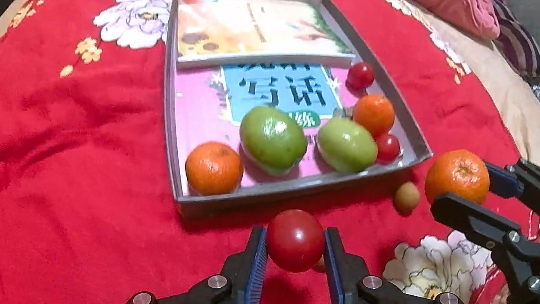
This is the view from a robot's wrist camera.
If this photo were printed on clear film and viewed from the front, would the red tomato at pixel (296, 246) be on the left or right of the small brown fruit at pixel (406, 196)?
left
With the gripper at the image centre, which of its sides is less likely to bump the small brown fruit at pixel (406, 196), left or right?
left
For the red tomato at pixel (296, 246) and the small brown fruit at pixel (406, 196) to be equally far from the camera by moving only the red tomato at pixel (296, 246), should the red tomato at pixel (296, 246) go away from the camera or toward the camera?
away from the camera
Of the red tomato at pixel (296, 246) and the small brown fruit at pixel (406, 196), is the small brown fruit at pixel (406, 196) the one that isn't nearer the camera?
yes
